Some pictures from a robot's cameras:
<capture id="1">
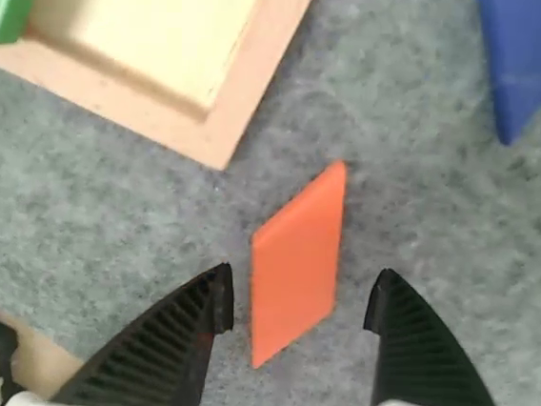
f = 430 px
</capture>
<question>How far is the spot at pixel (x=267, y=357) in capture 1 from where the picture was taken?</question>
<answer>around 14.2 centimeters</answer>
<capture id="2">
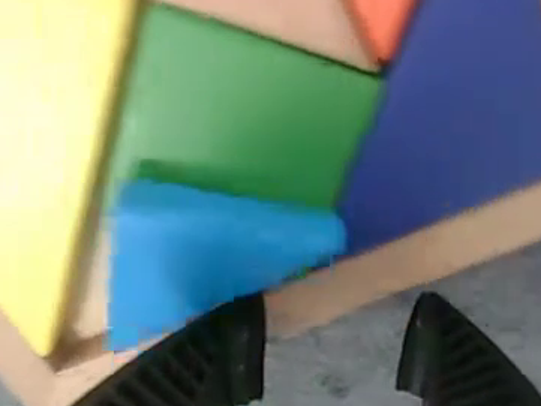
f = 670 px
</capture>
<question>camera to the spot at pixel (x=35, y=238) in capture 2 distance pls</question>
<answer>around 11.7 centimeters</answer>
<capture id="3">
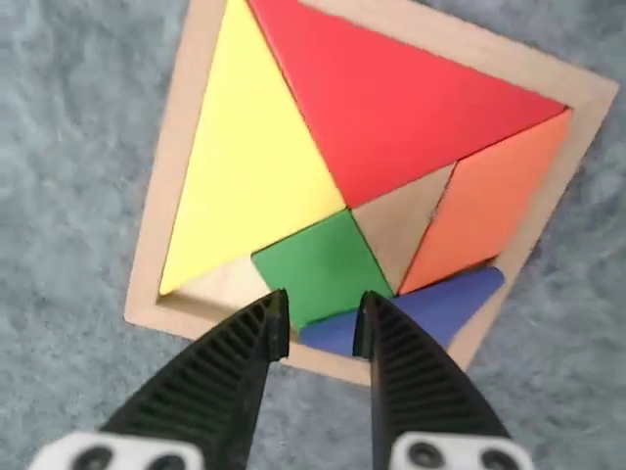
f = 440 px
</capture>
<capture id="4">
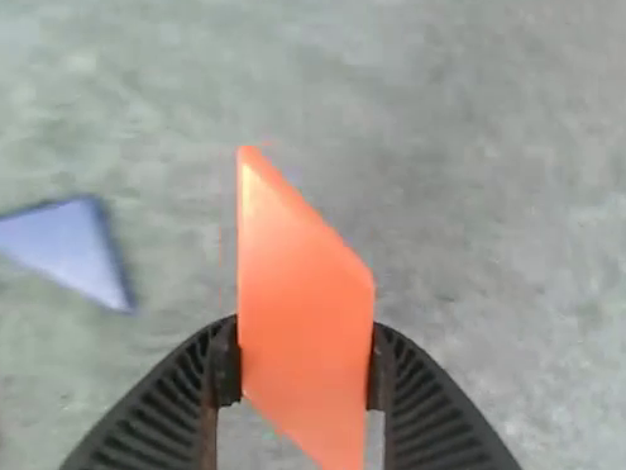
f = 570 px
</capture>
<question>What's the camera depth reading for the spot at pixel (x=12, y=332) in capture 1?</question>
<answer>around 14.8 centimeters</answer>
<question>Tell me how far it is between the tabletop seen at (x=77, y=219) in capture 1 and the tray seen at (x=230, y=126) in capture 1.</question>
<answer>around 5.8 centimeters</answer>
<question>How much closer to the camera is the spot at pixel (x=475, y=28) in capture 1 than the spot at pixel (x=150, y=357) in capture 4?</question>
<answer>12.2 centimeters</answer>
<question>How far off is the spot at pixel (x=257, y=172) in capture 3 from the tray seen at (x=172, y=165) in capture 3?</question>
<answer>around 2.6 centimeters</answer>
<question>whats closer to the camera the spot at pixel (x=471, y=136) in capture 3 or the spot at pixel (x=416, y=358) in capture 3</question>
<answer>the spot at pixel (x=416, y=358) in capture 3</answer>
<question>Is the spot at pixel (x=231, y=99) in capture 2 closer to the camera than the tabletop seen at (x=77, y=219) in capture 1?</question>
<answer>yes</answer>
